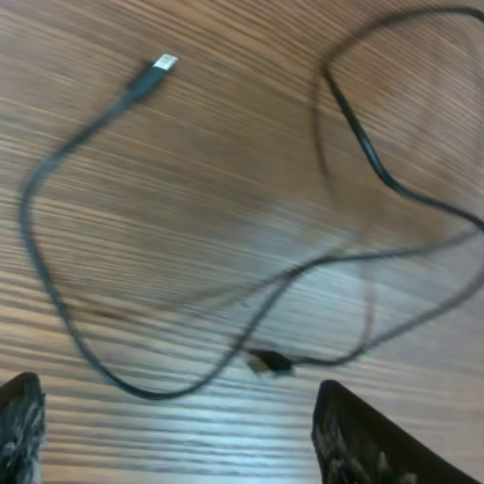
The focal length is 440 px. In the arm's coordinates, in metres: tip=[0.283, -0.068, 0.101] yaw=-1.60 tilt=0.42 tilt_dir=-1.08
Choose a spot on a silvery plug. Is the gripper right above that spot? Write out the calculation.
Silvery plug: at (164, 65)
Spot straight below the gripper: (91, 258)
Error right in the picture: about 0.036 m
Error up in the picture: about 0.085 m
Picture right, in the arm's axes = (cos(yaw), sin(yaw)) = (cos(-1.60), sin(-1.60)) = (-0.029, -1.000)
Picture up, in the arm's axes = (-sin(yaw), cos(yaw)) = (1.000, -0.029)
Move = error right * picture right + error up * picture up = 0.036 * (-0.029, -1.000) + 0.085 * (1.000, -0.029) = (0.084, -0.038) m
New position = tip + move = (0.283, -0.068) + (0.084, -0.038) = (0.367, -0.106) m
Distance to move = sqrt(0.084^2 + (-0.038)^2) = 0.092 m
Lined up (within 0.02 m)? 0.092 >= 0.02, so no
